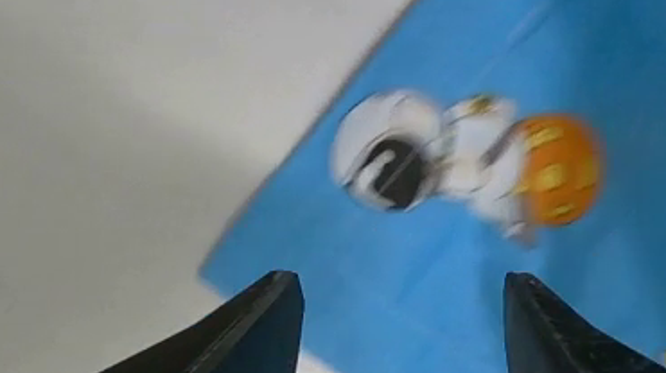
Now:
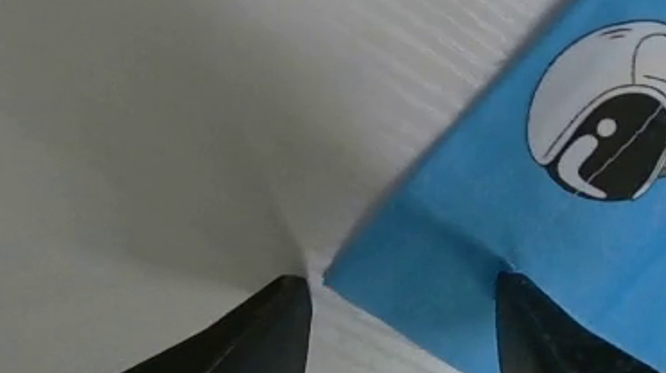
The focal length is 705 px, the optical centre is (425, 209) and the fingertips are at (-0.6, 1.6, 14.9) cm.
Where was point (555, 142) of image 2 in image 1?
[349, 169]
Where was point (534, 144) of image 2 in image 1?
[335, 171]
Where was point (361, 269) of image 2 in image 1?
[228, 261]
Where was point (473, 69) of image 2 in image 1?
[295, 124]
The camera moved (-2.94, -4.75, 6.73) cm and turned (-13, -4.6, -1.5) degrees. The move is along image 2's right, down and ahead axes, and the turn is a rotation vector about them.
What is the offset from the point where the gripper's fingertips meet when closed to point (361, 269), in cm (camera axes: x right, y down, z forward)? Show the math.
In image 1: (228, 261)
Lens distortion: small
With the camera's turn undone = (228, 261) rotated by (13, 4.6, 1.5) degrees = (287, 96)
Shift in y = 96 - 269 = -173 px
Pixels from centre = 96 - 209 = -113 px
Depth = (focal length · move down - pixels from centre · move ahead) / shift = (705 · (-4.75) - (-113) · 6.73) / (-173) = (-3348.75 - (-760.49)) / (-173) = -2588.26 / (-173) = 15.0 cm
Right of the camera = (x - centre x) · depth / focal length = (361 - 425) · 15.0 / 705 = -1.4 cm
Down from the camera = (y - centre y) · depth / focal length = (269 - 209) · 15.0 / 705 = 1.3 cm
Offset = (right, down, depth) - fingertips = (-1.4, 1.3, 15.0) - (-0.6, 1.6, 14.9) = (-0.8, -0.3, 0.1) cm
Is that point where the fingertips would close? yes
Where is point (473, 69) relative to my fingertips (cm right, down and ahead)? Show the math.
In image 1: (295, 124)
Lens distortion: small
With the camera's turn undone = (295, 124) rotated by (13, 4.6, 1.5) degrees = (352, -47)
Shift in x = 352 - 473 = -121 px
Pixels from centre = 352 - 425 = -73 px
Depth = (focal length · move right - pixels from centre · move ahead) / shift = (705 · (-2.94) - (-73) · 6.73) / (-121) = (-2072.7 - (-491.29)) / (-121) = -1581.41 / (-121) = 13.1 cm
Right of the camera = (x - centre x) · depth / focal length = (473 - 425) · 13.1 / 705 = 0.9 cm
Down from the camera = (y - centre y) · depth / focal length = (69 - 209) · 13.1 / 705 = -2.6 cm
Offset = (right, down, depth) - fingertips = (0.9, -2.6, 13.1) - (-0.6, 1.6, 14.9) = (1.5, -4.2, -1.8) cm
Is that point where the fingertips would close? no
